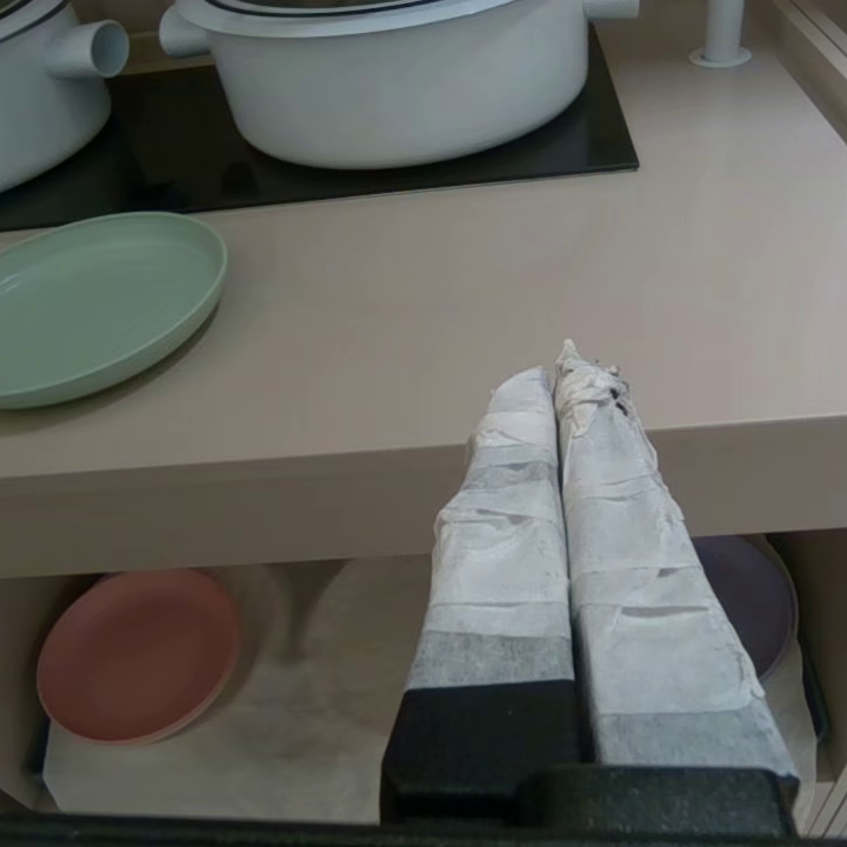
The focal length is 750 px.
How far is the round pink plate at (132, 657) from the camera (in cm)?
72.4
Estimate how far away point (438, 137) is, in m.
0.540
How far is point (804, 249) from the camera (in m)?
0.435
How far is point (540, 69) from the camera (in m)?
0.547
